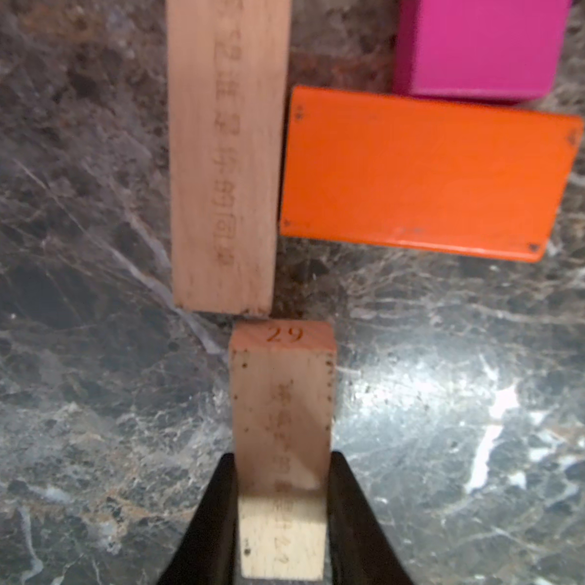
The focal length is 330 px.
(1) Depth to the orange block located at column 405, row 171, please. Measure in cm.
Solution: 7.0 centimetres
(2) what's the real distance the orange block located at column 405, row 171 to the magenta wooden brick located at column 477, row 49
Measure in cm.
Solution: 2.4 centimetres
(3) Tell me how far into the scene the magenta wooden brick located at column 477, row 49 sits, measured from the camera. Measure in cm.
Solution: 6.4 centimetres
